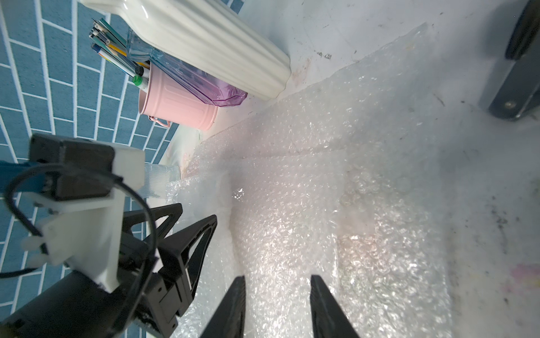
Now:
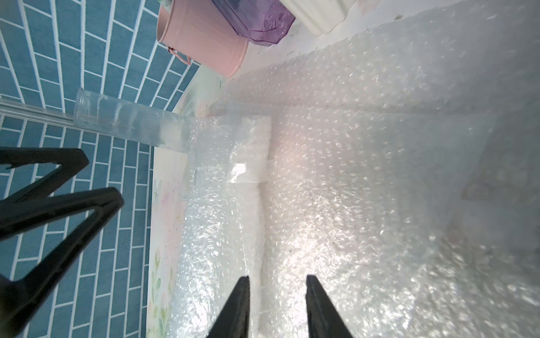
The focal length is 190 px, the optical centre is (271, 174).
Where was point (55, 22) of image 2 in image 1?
[50, 103]
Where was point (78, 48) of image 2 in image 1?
[71, 119]
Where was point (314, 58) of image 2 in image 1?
[264, 118]
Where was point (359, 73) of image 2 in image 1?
[293, 131]
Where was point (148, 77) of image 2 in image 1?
[136, 133]
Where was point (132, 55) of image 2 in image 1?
[120, 118]
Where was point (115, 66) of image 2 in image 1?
[105, 129]
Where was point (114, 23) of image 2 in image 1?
[102, 96]
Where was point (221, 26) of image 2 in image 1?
[193, 95]
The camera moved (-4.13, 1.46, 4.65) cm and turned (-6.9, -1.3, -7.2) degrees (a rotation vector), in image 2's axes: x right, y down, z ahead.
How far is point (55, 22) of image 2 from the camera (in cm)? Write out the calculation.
Match in image 1: (50, 103)
Lens distortion: small, but non-square pixels can throw off triangulation
Depth ≈ 39.0 cm
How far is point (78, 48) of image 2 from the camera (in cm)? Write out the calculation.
Match in image 1: (71, 119)
Lens distortion: small, but non-square pixels can throw off triangulation
Depth ≈ 44.4 cm
